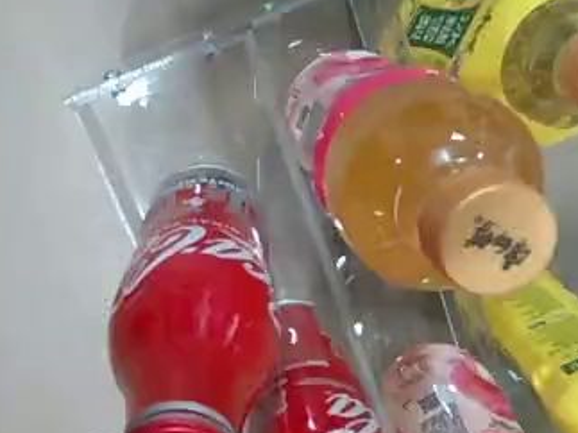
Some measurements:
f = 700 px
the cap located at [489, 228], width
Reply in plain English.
Side to side, the width of the cap located at [489, 228] is about 3 centimetres.

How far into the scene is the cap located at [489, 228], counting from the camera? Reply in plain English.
From the lens, the cap located at [489, 228] is about 17 centimetres away.

